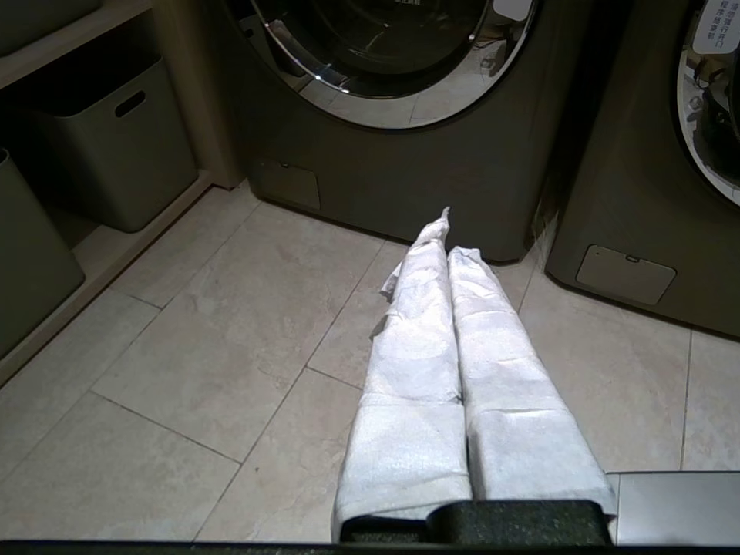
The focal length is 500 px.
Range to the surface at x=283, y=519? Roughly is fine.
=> Around 806 millimetres
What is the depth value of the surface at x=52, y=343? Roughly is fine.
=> Around 1038 millimetres
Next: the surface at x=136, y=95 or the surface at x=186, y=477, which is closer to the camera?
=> The surface at x=186, y=477
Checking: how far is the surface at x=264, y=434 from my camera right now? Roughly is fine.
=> Around 898 millimetres
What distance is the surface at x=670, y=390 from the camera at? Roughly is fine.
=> Around 914 millimetres
